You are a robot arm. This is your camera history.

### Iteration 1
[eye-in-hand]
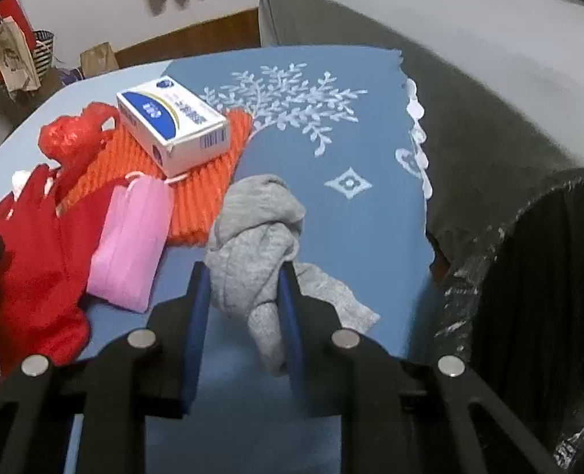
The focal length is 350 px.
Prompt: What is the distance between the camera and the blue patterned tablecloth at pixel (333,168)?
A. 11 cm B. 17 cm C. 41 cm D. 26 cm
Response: D.

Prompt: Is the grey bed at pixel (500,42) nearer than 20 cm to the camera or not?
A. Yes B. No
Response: B.

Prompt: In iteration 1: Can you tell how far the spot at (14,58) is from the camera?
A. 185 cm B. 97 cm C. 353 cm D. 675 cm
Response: B.


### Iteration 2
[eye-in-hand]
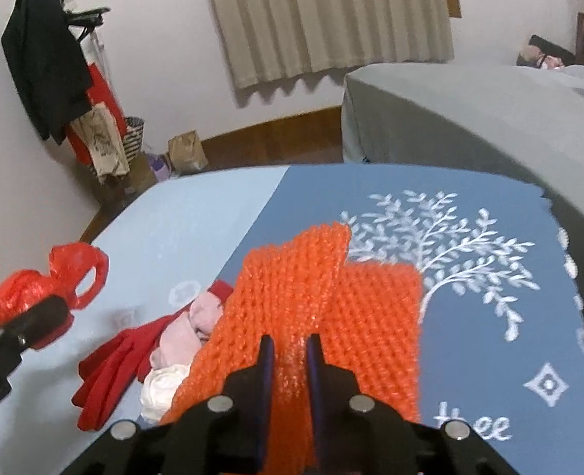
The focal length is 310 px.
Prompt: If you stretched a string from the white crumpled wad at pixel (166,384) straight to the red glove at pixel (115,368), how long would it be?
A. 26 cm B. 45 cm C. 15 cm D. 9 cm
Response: D.

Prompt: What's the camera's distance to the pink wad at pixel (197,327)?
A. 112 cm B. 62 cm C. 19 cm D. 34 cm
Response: C.

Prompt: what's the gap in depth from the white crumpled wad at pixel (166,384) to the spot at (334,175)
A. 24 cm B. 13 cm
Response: A.

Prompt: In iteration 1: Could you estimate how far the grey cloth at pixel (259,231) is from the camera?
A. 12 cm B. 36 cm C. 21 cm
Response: A.

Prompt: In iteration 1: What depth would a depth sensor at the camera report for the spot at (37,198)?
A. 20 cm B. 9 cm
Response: A.


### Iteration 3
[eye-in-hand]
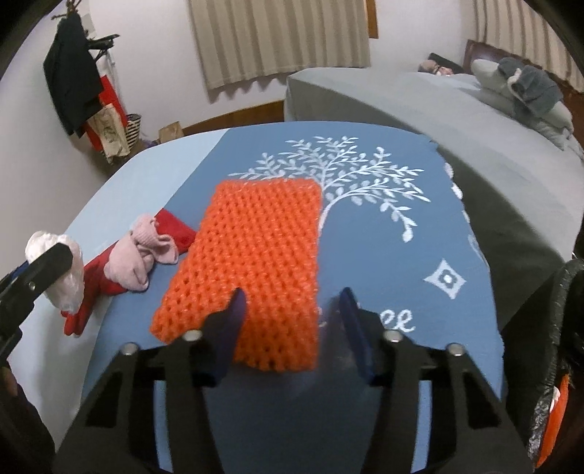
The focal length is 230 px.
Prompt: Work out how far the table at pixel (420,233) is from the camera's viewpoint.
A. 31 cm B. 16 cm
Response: B.


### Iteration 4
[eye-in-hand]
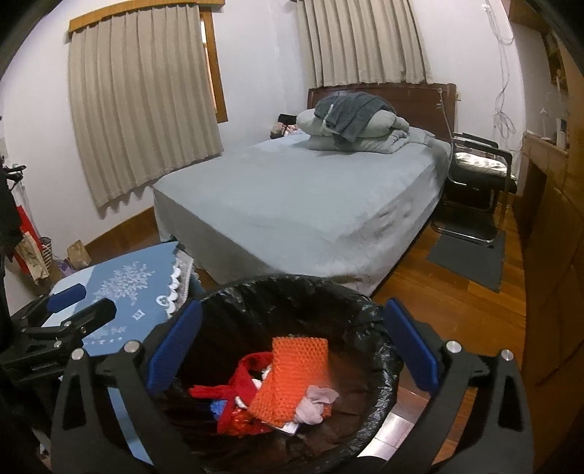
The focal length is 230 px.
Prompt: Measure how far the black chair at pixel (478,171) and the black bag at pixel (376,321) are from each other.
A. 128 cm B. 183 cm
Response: A.

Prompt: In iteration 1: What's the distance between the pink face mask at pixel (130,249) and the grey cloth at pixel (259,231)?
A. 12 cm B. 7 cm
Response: A.

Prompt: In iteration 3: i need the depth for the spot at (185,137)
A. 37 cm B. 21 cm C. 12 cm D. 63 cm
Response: A.

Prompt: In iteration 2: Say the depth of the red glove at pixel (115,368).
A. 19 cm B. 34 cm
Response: A.

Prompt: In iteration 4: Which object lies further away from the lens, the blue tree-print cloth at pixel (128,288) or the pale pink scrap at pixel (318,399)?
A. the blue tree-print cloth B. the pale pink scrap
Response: A.

